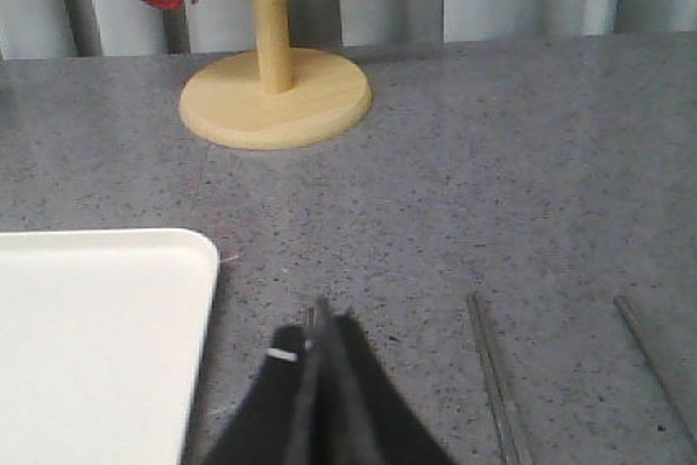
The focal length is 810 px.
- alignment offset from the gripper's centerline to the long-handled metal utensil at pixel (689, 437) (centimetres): right: 16 / down: 16
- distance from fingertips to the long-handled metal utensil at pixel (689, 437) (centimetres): 30
